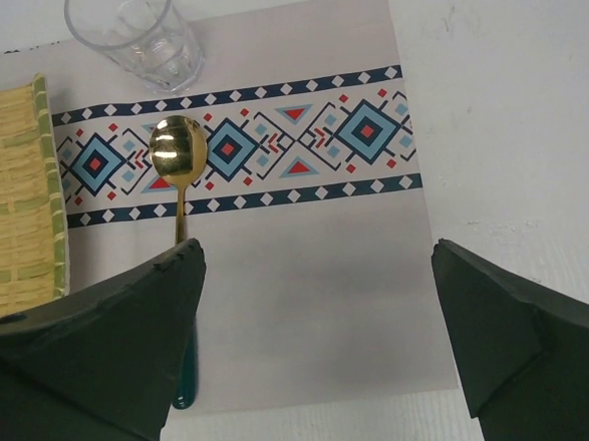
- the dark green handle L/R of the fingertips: left
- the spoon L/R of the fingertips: left
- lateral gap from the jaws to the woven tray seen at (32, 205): left 19 cm
